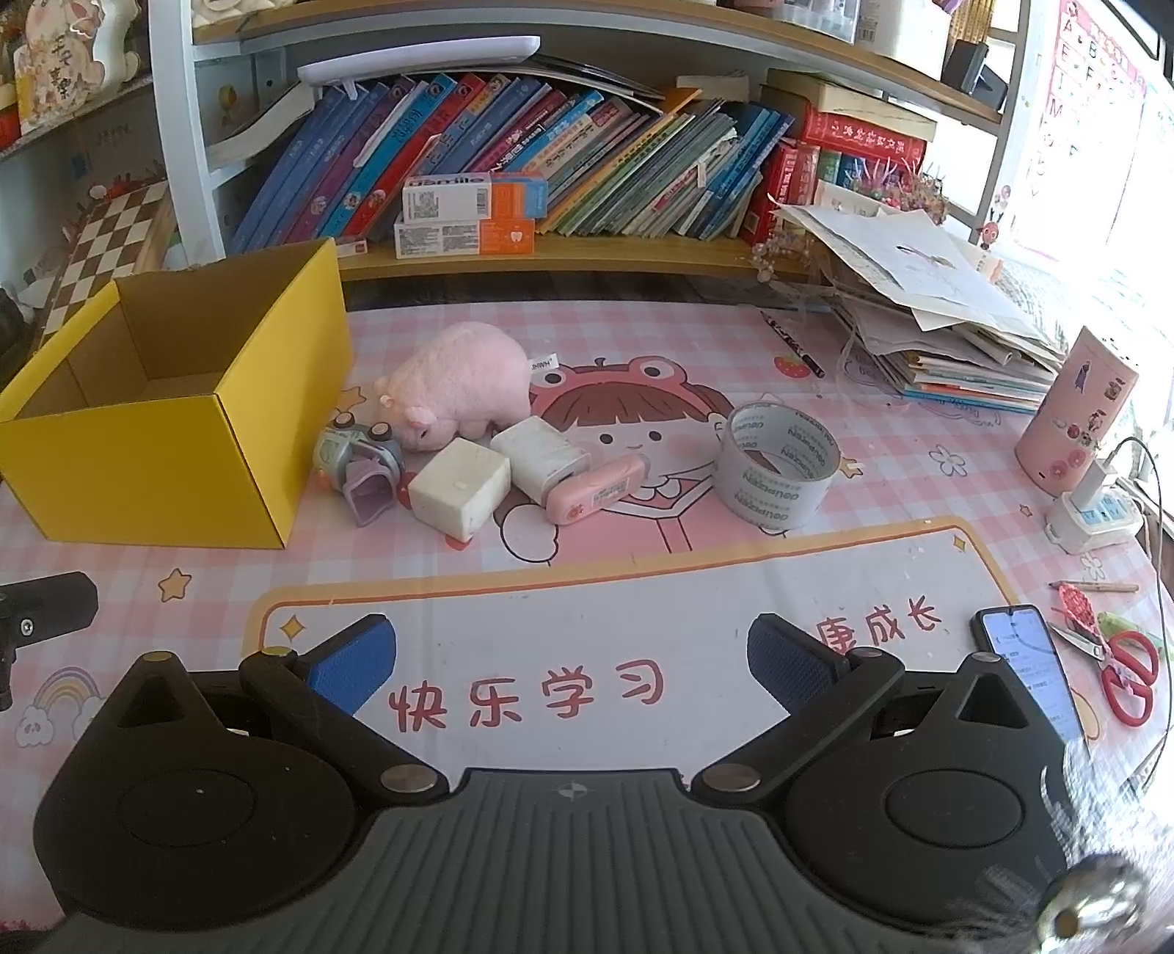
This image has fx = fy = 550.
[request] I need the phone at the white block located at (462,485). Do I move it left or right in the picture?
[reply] Left.
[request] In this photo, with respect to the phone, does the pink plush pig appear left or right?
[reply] Left.
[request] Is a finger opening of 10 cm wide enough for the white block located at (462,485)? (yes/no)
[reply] Yes.
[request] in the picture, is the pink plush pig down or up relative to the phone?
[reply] Up.
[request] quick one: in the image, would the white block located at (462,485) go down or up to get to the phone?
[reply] Down.
